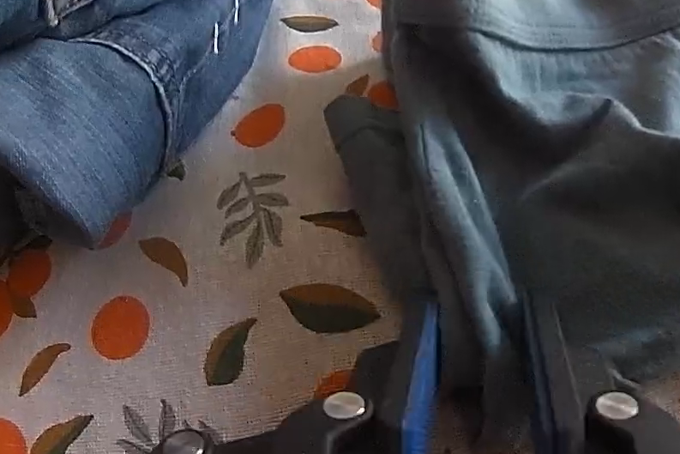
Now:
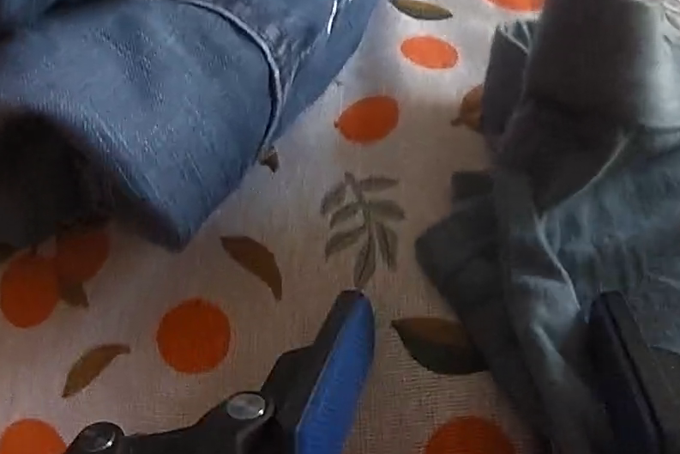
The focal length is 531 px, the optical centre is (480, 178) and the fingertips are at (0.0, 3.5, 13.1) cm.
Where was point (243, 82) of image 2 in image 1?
[131, 100]
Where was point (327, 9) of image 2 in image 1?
[208, 31]
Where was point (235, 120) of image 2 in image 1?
[127, 132]
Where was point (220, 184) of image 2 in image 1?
[120, 187]
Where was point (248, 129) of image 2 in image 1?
[139, 138]
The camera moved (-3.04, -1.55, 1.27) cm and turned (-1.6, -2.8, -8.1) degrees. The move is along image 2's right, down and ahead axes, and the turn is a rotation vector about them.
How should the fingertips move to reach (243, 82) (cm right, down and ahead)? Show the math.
Same point in image 1: (131, 100)
Lens distortion: too large to triangulate
Estimated depth ~ 11.3 cm
Right of the camera ~ -5.5 cm
Down from the camera ~ -2.2 cm
From the fingertips = (right, down, depth) - fingertips = (-5.5, -2.2, 11.3) - (0.0, 3.5, 13.1) = (-5.5, -5.7, -1.8) cm
Between the fingers? no
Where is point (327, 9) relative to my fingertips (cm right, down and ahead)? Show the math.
Same point in image 1: (208, 31)
Lens distortion: too large to triangulate
Estimated depth ~ 14.5 cm
Right of the camera ~ -4.5 cm
Down from the camera ~ -4.9 cm
From the fingertips = (right, down, depth) - fingertips = (-4.5, -4.9, 14.5) - (0.0, 3.5, 13.1) = (-4.5, -8.4, 1.4) cm
Between the fingers? no
